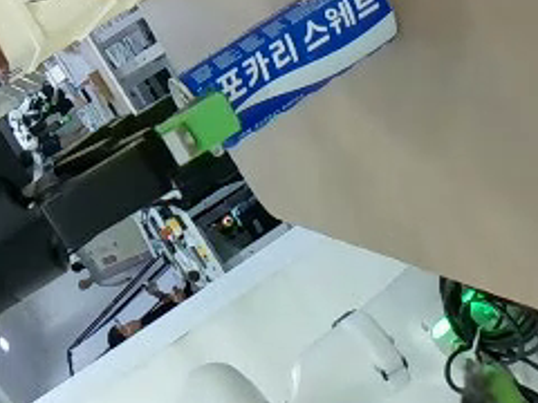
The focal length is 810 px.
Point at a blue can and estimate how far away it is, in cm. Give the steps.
Position in the image: (332, 27)
Edge pixels: (269, 18), (316, 89)
Size in pixels = sqrt((316 - 269)^2 + (89 - 18)^2) = 85 px
Physical size ≈ 4.9 cm
Depth = focal length * physical size / size in pixels = 810 * 4.9 / 85 = 46.7 cm
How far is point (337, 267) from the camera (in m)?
2.06
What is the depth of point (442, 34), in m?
0.44
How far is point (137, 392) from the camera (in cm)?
193.8
